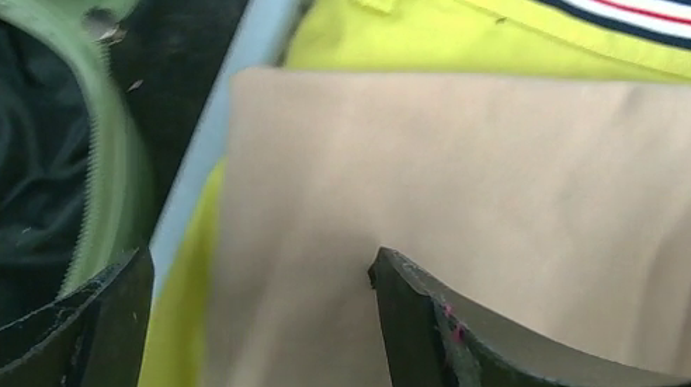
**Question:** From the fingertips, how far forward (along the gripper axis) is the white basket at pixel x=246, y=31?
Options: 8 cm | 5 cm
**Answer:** 8 cm

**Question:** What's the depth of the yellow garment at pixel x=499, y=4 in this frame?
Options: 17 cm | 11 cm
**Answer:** 17 cm

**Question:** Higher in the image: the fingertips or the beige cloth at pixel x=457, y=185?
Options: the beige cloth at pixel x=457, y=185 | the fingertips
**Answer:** the beige cloth at pixel x=457, y=185

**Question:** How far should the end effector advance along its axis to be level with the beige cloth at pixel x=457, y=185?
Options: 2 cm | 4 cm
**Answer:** 2 cm

